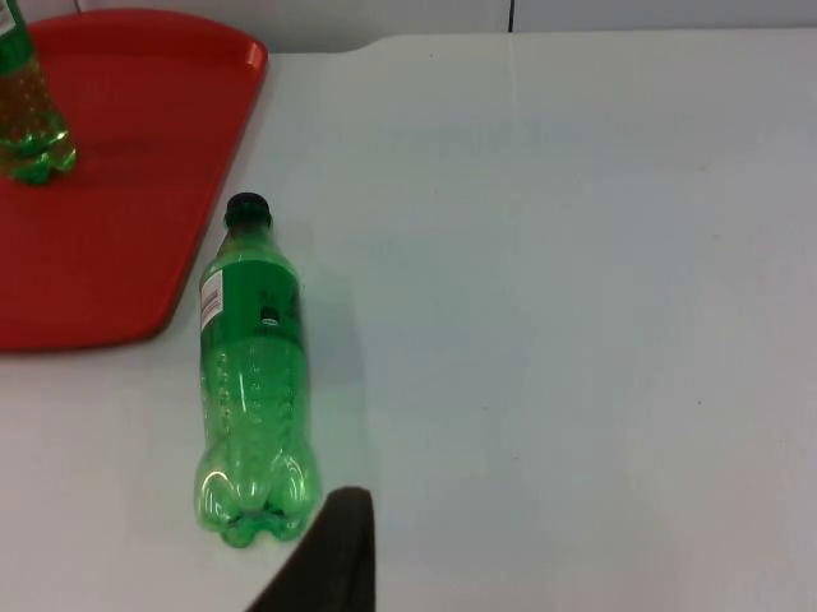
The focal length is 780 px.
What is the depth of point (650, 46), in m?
0.701
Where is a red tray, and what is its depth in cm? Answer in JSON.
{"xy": [155, 88], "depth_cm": 66.9}
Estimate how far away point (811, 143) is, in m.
0.606
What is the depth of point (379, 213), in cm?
56.7
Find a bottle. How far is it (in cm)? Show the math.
Location: (257, 478)
Opposite edges: (201, 370), (307, 370)
Size in pixels = 307 - 201 = 106 px
True size ≈ 5.7 cm
Distance from the camera = focal length × true size / size in pixels = 780 × 5.7 / 106 = 41.9 cm
